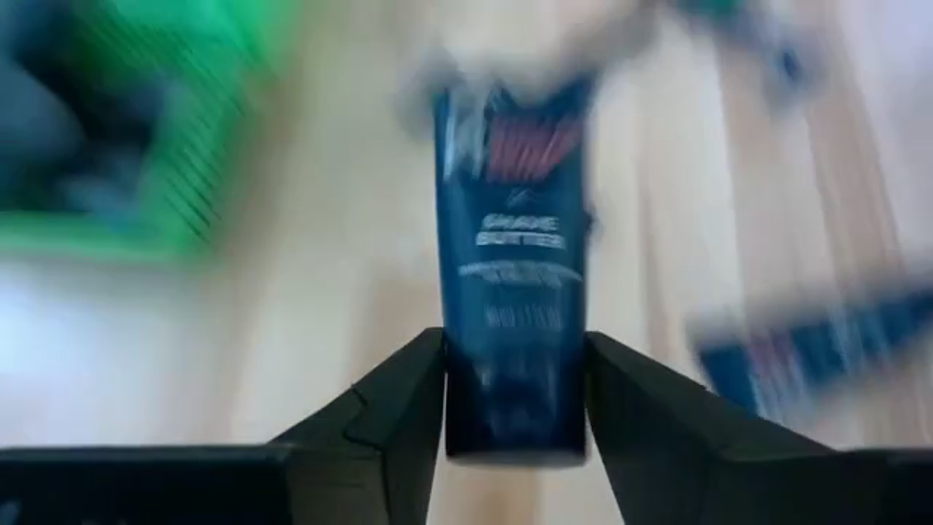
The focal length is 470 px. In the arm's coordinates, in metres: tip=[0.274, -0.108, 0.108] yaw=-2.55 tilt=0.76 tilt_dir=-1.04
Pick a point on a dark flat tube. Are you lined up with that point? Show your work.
Dark flat tube: at (513, 277)
Going straight down, the gripper lands at: (514, 348)
Gap right in the image: about -0.002 m
Gap up in the image: about 0.009 m
Image right, in the arm's axes = (cos(yaw), sin(yaw)) = (cos(-2.55), sin(-2.55)) = (-0.830, -0.558)
Image up, in the arm's axes = (-sin(yaw), cos(yaw)) = (0.558, -0.830)
Move = gap right * image right + gap up * image up = -0.002 * (-0.830, -0.558) + 0.009 * (0.558, -0.830) = (0.007, -0.006) m
Target = tip + move = (0.274, -0.108) + (0.007, -0.006) = (0.281, -0.114) m
Distance to move = sqrt(0.007^2 + (-0.006)^2) = 0.009 m
Lined up (within 0.02 m)? 0.009 < 0.02, so yes
